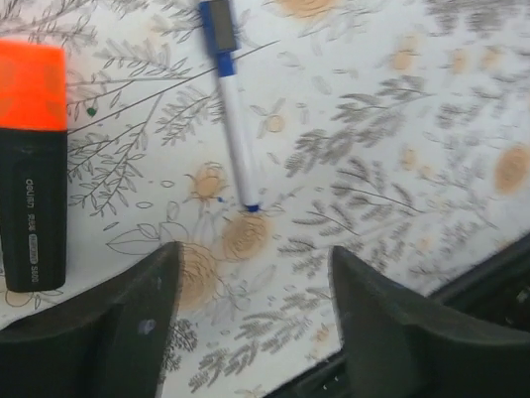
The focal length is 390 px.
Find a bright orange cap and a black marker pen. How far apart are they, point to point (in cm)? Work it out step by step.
Bright orange cap: at (26, 84), depth ≈ 14.8 cm
Black marker pen: at (28, 213), depth ≈ 16.1 cm
Difference in the image plane ≈ 5.0 cm
Depth difference = 16.1 - 14.8 = 1.3 cm
Straight-line distance = √(difference in the image plane² + depth difference²) = √(5.0² + 1.3²) = 5.2 cm
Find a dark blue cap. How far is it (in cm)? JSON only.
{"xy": [216, 25], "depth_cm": 17.2}
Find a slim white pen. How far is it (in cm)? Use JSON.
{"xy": [236, 144], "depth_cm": 20.3}
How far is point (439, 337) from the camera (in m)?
0.063
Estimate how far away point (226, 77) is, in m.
0.188
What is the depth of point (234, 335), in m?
0.237
